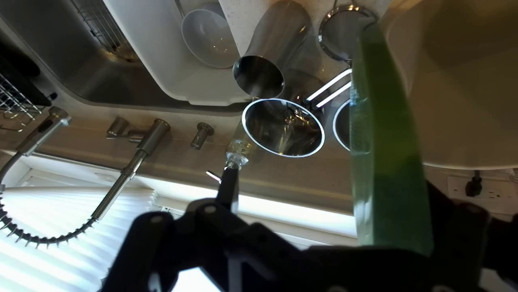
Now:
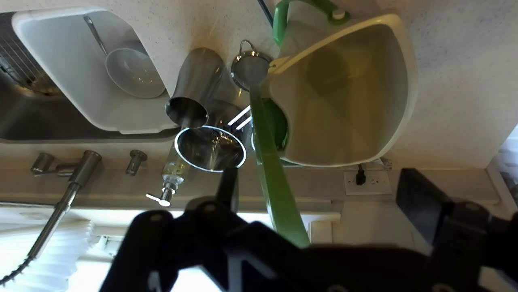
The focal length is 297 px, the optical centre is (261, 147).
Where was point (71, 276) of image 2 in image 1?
hidden
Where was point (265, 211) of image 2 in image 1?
[339, 210]
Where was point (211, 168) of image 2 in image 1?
[280, 152]
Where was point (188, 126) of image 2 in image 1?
[258, 96]
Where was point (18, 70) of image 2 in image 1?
[105, 35]
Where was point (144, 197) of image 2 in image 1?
[205, 174]
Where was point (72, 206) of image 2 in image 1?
[137, 173]
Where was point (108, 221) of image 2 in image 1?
[170, 193]
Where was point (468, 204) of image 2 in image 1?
on the gripper
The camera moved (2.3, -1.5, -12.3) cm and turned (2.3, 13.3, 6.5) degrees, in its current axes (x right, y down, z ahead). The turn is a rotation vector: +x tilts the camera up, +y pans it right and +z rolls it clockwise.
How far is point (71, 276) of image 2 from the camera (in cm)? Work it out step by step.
In image 1: hidden, so can't triangulate
Depth by eye ≈ 85.0 cm
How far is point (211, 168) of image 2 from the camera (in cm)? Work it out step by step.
In image 1: (280, 152)
Lens distortion: small
With the camera's turn undone = (280, 152) rotated by (-2.3, -13.3, -6.5) degrees = (212, 166)
Parallax in y = 166 - 168 = -2 px, too small to triangulate
Depth by eye ≈ 76.1 cm
